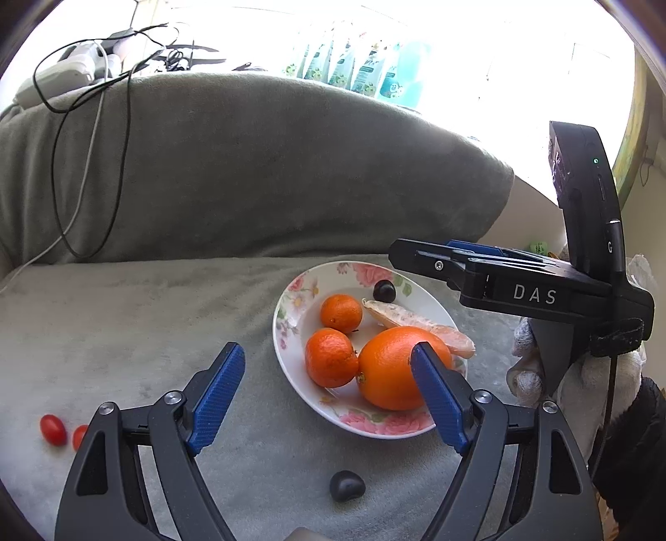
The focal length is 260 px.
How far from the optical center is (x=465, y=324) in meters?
0.289

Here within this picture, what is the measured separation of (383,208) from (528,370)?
0.259m

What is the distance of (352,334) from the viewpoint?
9.13 inches

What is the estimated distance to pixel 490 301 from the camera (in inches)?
3.70

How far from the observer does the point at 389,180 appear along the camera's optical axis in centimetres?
29.6

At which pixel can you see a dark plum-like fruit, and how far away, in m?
(383, 290), 0.247 m

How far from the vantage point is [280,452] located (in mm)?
143

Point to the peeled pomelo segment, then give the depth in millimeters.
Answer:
(399, 313), 233 millimeters

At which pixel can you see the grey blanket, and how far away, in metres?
(124,333), 0.167 metres

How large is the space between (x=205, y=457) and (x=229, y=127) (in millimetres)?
267

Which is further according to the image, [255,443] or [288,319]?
[288,319]

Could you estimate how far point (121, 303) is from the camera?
18.4 centimetres

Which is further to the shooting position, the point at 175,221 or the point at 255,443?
the point at 175,221

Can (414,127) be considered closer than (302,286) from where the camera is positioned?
No

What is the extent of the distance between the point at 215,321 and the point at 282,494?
0.151 metres

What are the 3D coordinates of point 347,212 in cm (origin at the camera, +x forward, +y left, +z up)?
(31.1, -2.5, 7.9)

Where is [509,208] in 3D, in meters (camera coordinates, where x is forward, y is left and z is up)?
(0.443, -0.398, 0.148)

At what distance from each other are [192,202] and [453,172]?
340 millimetres

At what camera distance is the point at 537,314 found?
8.4cm

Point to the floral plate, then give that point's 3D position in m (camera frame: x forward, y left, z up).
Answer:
[287, 308], at (0.208, 0.033, -0.026)

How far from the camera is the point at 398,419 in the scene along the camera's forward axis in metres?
0.161
